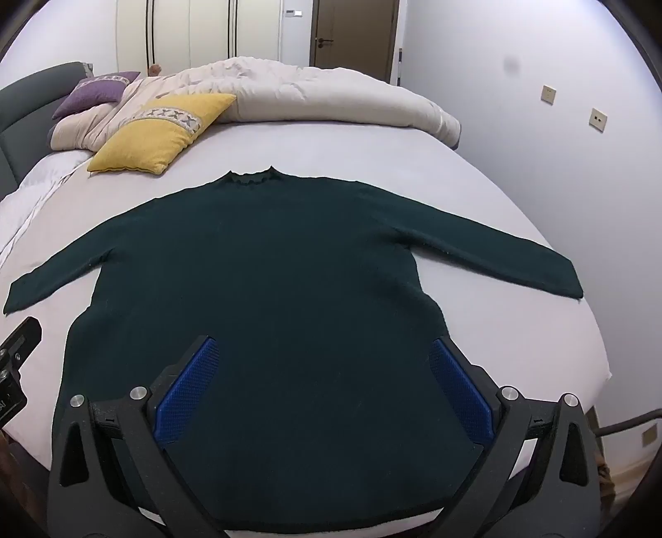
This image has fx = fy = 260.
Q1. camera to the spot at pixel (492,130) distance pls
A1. Roughly 115.6 cm.

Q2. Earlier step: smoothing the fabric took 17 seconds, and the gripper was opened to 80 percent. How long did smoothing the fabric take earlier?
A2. 17 seconds.

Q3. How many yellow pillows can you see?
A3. Just one.

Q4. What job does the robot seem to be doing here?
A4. It seems to be getting ready to fold the dark green long-sleeved top laid out flat.

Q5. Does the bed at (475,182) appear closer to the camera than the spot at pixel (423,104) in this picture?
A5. Yes.

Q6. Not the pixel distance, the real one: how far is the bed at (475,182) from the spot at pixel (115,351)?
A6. Roughly 100.7 cm.

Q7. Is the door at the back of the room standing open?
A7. No, the door is closed.

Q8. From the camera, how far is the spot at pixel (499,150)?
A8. Roughly 115.4 cm.

